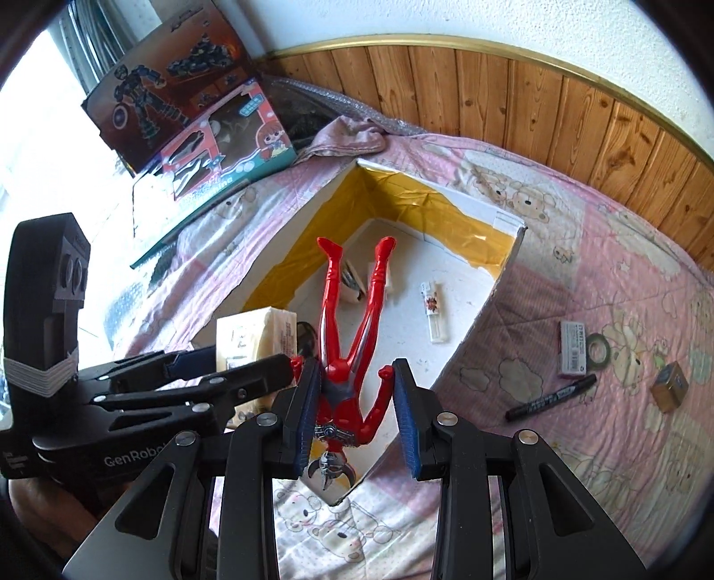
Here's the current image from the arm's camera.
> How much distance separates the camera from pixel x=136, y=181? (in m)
Somewhere near 0.553 m.
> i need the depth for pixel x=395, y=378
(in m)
The camera is 0.112 m from pixel x=395, y=378.
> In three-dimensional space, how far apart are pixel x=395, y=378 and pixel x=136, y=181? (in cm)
~85.7 cm
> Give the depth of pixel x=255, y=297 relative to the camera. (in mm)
It's about 318 mm away.
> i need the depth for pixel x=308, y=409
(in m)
Depth: 0.087 m.
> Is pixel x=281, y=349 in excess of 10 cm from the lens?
yes
